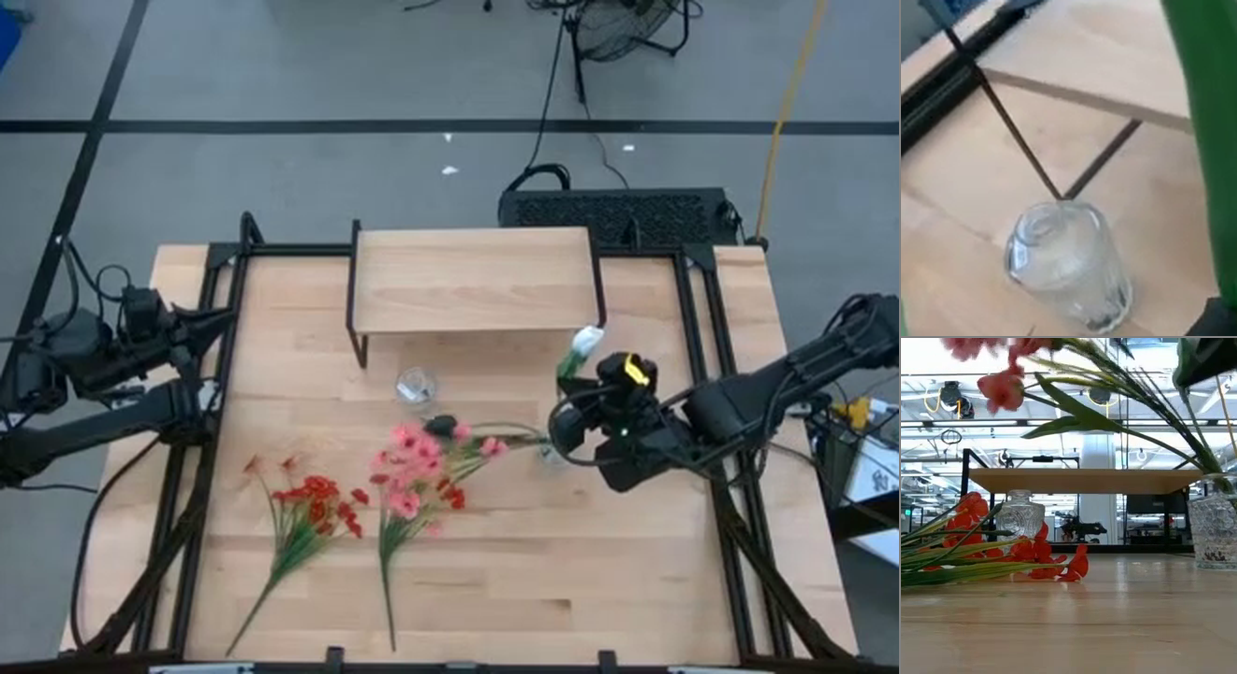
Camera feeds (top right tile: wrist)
The camera sees the point at column 967, row 115 at a depth of 676 millimeters.
The depth of the point at column 1093, row 269 is 349 millimeters.
Of the point at column 1225, row 40 and the point at column 927, row 143, the more remote from the camera is the point at column 927, row 143.
The scene depth at the point at column 924, row 183 is 615 millimeters.
In this image, the depth of the point at column 1148, row 199 is roughly 464 millimeters.
